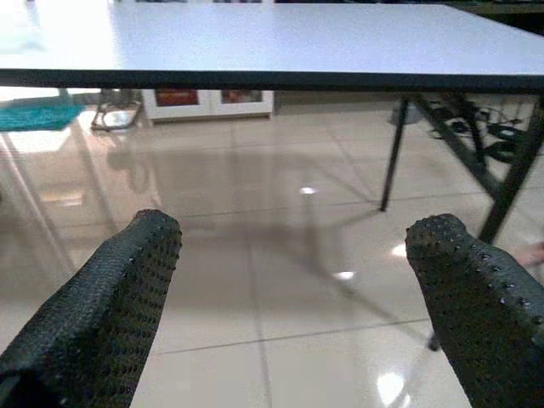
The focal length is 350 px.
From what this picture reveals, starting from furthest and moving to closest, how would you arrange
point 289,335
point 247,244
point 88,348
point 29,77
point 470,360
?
point 247,244 > point 289,335 > point 29,77 > point 470,360 > point 88,348

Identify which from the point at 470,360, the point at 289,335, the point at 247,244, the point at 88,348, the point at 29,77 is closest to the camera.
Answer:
the point at 88,348

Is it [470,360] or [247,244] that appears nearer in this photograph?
[470,360]

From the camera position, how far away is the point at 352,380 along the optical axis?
0.77 metres

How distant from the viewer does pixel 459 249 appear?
0.08 meters

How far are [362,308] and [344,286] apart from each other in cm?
7.9

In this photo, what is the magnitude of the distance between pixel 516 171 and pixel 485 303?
586 mm

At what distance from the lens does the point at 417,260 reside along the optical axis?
0.334 feet

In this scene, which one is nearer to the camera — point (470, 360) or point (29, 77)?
point (470, 360)

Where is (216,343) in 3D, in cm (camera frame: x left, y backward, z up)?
(13.5, -83.3, -35.1)

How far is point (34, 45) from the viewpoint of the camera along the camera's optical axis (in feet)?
1.79

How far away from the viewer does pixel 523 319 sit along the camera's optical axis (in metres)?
0.06

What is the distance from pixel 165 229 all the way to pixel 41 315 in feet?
0.11

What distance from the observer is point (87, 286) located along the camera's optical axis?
62 mm

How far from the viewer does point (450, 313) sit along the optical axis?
8.5 cm

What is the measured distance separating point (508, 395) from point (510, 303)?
0.062 ft

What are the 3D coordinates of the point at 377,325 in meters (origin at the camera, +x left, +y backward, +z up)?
(-0.269, -0.877, -0.322)

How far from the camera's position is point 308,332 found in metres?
0.86

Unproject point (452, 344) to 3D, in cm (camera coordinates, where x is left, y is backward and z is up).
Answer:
(-4.4, -8.4, -3.6)

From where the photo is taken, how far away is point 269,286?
961mm

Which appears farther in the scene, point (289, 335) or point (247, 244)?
point (247, 244)

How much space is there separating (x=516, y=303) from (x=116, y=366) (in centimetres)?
7.4
